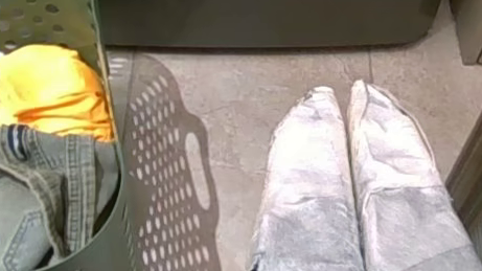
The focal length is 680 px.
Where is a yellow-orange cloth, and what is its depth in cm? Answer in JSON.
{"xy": [50, 88], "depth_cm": 75.7}
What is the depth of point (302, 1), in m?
0.858
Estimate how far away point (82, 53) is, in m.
0.796
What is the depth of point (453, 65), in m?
0.962
